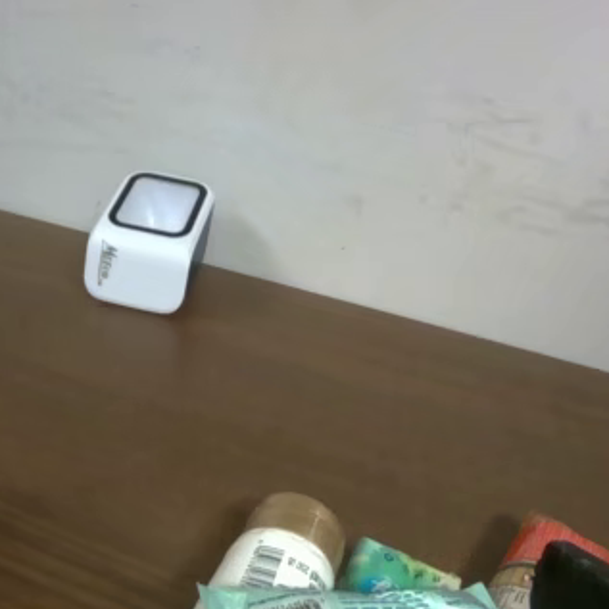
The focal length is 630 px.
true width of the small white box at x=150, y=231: 9.4 centimetres
